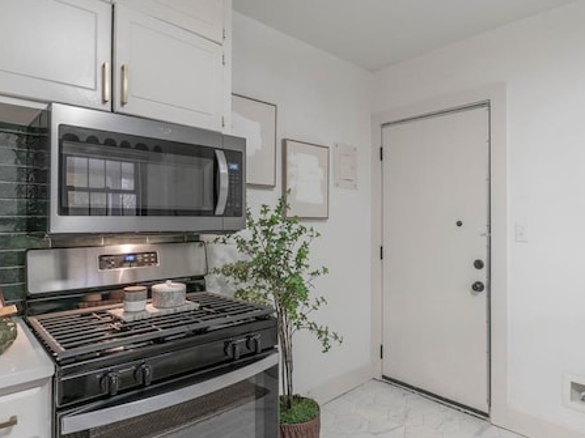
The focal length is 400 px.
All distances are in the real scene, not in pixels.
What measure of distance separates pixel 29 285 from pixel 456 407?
8.61 feet

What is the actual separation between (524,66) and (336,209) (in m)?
1.45

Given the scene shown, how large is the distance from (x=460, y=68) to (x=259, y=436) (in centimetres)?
252

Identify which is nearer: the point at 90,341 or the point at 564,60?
the point at 90,341

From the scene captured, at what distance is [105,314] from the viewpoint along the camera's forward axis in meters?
1.52

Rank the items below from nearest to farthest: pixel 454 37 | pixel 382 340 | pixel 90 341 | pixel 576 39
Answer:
pixel 90 341 → pixel 576 39 → pixel 454 37 → pixel 382 340

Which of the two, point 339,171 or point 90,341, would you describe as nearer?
point 90,341

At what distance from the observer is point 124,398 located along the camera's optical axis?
1.17 m

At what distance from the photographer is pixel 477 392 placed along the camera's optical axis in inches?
102

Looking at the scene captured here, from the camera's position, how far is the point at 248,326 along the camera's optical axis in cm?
154

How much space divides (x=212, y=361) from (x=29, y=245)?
0.88 metres

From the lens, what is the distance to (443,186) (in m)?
2.76

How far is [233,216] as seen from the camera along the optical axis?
67.8 inches

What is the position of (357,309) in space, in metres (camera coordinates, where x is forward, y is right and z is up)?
(3.04, 0.50, -0.69)

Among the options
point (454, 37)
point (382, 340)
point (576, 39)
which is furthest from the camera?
point (382, 340)

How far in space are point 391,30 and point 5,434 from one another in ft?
8.85

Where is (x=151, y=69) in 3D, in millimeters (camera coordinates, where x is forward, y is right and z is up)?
(1548, -556, 585)

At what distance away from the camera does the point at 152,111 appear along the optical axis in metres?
1.55

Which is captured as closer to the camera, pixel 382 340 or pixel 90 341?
pixel 90 341

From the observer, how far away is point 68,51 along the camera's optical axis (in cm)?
136

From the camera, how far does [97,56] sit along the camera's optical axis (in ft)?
4.64

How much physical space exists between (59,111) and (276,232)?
4.34 ft

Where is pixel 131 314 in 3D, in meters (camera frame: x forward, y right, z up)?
(1.46, -0.60, -0.36)
